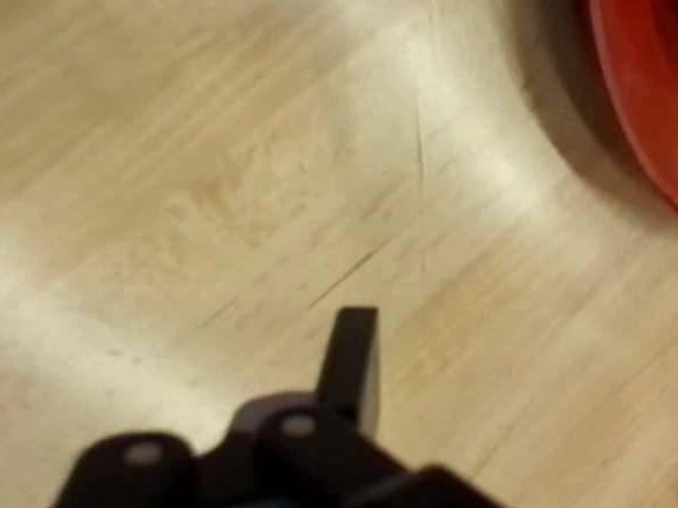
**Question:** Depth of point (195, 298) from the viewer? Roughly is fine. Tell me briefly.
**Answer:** The depth of point (195, 298) is 226 millimeters.

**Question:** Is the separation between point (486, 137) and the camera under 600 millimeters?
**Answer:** Yes

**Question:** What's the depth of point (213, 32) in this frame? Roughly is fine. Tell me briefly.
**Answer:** Seen from the camera, point (213, 32) lies at a depth of 208 millimeters.

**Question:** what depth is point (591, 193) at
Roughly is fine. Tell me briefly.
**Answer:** Along the camera's viewing axis, point (591, 193) is 282 millimeters out.

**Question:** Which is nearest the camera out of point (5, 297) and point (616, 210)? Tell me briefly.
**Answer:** Of point (5, 297) and point (616, 210), nearest the camera position is point (5, 297).

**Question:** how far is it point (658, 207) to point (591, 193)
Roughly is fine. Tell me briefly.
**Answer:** Measured point to point, point (658, 207) and point (591, 193) are 36 millimeters apart.

